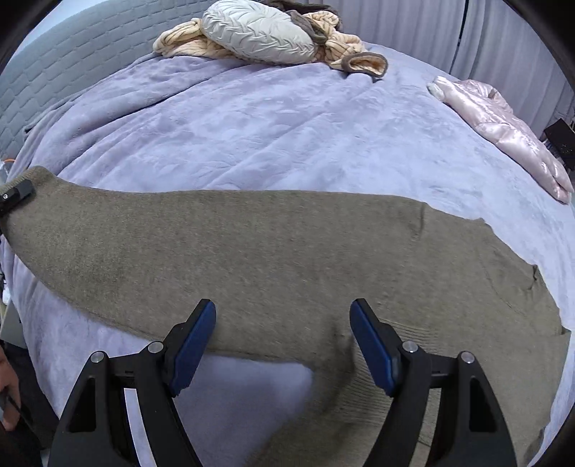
Depth estimate for the spot at (x=293, y=403), please. 11.7 cm.
Would you say the spot at (x=243, y=206) is behind the spot at (x=404, y=156), depth-wise, from the camera's view? (Y/N) N.
Depth check: which is nearer the camera, the spot at (x=459, y=310) or the spot at (x=323, y=170)? The spot at (x=459, y=310).
hey which is further back, the spot at (x=311, y=228) or the spot at (x=213, y=185) The spot at (x=213, y=185).
Based on this photo, what's the distance between the spot at (x=243, y=206) and the spot at (x=311, y=228)? 6.1 cm.
